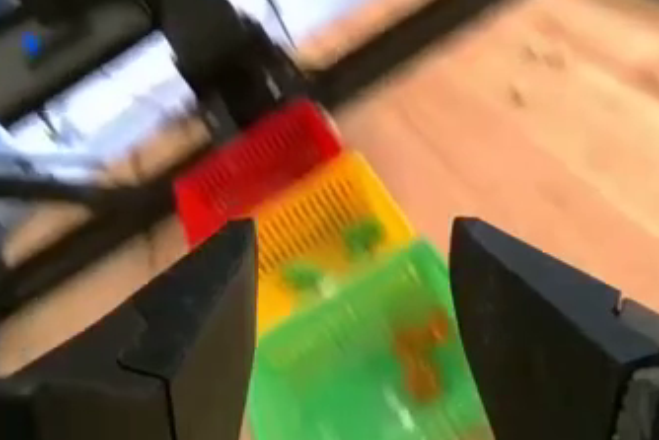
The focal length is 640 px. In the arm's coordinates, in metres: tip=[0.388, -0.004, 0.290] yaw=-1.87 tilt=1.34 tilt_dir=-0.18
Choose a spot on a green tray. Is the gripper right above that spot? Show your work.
Green tray: at (344, 431)
Spot straight below the gripper: below the image
Gap right in the image ≈ -0.131 m
Gap up in the image ≈ 0.145 m
Image right, in the arm's axes = (cos(yaw), sin(yaw)) = (cos(-1.87), sin(-1.87)) = (-0.295, -0.956)
Image up, in the arm's axes = (-sin(yaw), cos(yaw)) = (0.956, -0.295)
Move = gap right · image right + gap up · image up = -0.131 · (-0.295, -0.956) + 0.145 · (0.956, -0.295) = (0.177, 0.082) m
Target = tip + move = (0.388, -0.004) + (0.177, 0.082) = (0.565, 0.078) m
Distance to move = √(0.177² + 0.082²) = 0.195 m
Lined up (within 0.02 m)? 0.195 ≥ 0.02, so no
